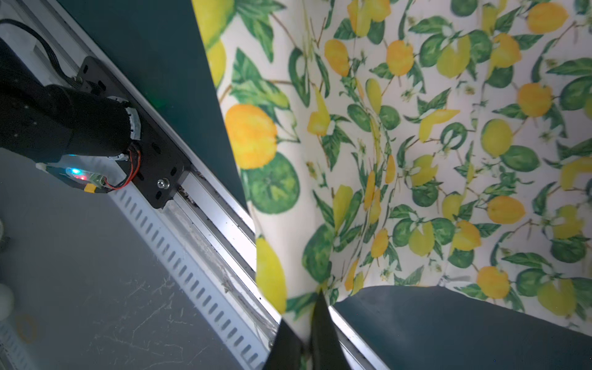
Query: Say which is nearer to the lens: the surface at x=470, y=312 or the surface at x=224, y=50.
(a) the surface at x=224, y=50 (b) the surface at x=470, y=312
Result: a
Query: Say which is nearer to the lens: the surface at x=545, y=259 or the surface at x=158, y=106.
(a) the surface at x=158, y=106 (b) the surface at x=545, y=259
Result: b
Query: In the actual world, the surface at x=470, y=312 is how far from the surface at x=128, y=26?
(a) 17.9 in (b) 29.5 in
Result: a
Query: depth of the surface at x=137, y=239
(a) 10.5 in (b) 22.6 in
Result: a
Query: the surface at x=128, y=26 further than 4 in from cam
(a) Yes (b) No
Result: a
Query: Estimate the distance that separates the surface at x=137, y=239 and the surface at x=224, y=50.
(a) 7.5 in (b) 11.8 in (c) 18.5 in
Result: b
